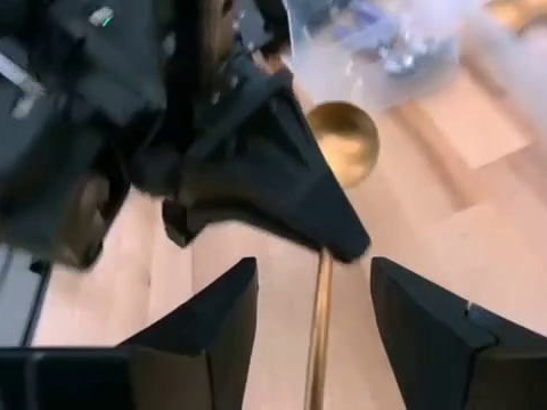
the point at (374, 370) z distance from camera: 0.209m
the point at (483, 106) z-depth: 0.274m
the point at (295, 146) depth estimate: 0.143m
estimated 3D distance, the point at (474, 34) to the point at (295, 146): 0.276m
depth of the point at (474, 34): 0.319m
